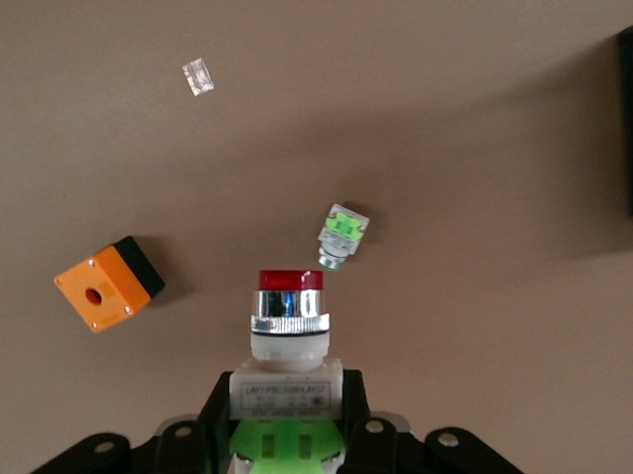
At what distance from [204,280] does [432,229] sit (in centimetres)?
26.9

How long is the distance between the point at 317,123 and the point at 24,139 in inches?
13.74

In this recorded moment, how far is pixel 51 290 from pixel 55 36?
33.0 centimetres

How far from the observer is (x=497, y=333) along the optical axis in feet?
1.435

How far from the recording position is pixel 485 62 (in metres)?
0.343

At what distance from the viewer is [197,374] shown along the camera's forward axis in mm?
566

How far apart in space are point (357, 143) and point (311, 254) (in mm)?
129

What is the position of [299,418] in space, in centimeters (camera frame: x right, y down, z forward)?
(-0.6, 6.0, 13.9)

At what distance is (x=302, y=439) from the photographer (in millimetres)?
137

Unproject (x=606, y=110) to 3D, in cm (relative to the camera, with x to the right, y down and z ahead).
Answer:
(23.6, -10.3, 33.6)

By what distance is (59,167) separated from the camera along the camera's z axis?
48.5 centimetres

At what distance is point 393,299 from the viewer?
450mm

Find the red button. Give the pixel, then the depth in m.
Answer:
(290, 327), 0.148 m

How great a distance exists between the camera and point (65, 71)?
0.434 meters

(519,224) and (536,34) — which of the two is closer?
(536,34)

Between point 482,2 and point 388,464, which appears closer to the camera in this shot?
point 388,464

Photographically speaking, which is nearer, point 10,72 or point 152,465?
point 152,465

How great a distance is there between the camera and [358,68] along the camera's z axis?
0.368 meters
